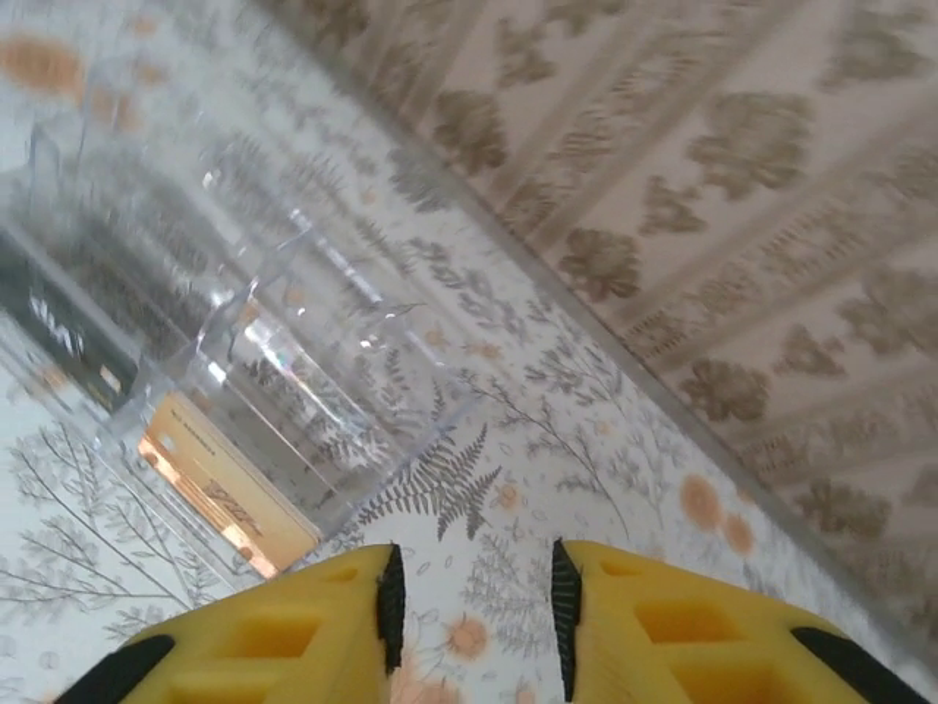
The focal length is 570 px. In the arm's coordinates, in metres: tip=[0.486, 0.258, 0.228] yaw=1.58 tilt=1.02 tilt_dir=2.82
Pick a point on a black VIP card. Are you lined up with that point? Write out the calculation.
Black VIP card: at (76, 343)
Spot straight below the gripper: (258, 630)
Offset right in the image ~ -0.097 m
Offset up in the image ~ 0.107 m
Image right, in the arm's axes = (cos(yaw), sin(yaw)) = (cos(1.58), sin(1.58)) = (-0.009, 1.000)
Image up, in the arm's axes = (-sin(yaw), cos(yaw)) = (-1.000, -0.009)
Move = offset right * image right + offset up * image up = -0.097 * (-0.009, 1.000) + 0.107 * (-1.000, -0.009) = (-0.106, -0.098) m
Target = tip + move = (0.486, 0.258) + (-0.106, -0.098) = (0.380, 0.160) m
Distance to move = sqrt((-0.106)**2 + (-0.098)**2) = 0.144 m
Lined up (within 0.02 m)? 0.144 >= 0.02, so no
